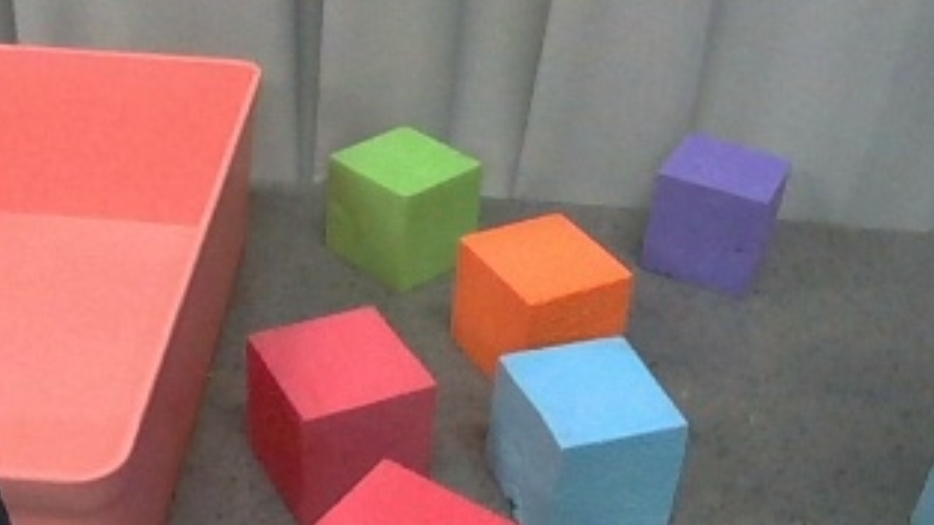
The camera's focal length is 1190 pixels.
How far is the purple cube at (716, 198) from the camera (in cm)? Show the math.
Real span ≈ 8.1 cm
Opposite edges: (693, 284), (731, 144)
Span in the image = √((731 - 693)² + (284 - 144)²) = 145 px
Depth = focal length · real span / span in the image = 1190 · 8.1 / 145 = 66.5 cm
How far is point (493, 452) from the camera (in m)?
0.515
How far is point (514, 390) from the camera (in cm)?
48.3
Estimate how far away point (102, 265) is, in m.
0.640
